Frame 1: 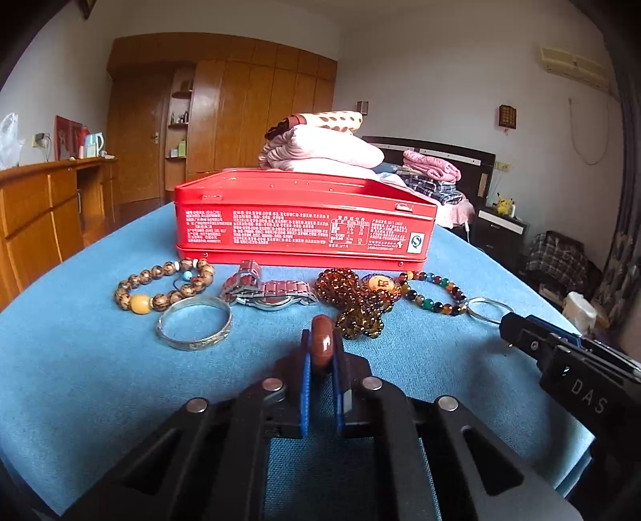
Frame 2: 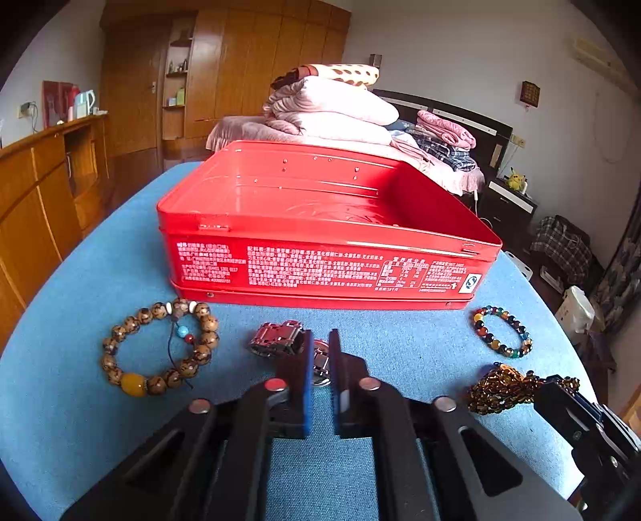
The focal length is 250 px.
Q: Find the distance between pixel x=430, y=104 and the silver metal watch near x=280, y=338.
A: around 3.04 metres
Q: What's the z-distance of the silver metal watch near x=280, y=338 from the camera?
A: around 0.13 metres
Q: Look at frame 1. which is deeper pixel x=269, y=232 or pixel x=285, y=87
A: pixel x=285, y=87
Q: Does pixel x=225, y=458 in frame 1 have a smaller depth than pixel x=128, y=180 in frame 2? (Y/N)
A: Y
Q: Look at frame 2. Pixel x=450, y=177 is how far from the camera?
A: around 1.44 metres
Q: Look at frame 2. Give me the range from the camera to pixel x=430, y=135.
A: around 1.51 metres
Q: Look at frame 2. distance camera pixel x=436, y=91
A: around 1.98 metres
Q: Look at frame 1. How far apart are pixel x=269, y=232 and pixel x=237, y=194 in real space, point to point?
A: around 0.04 metres
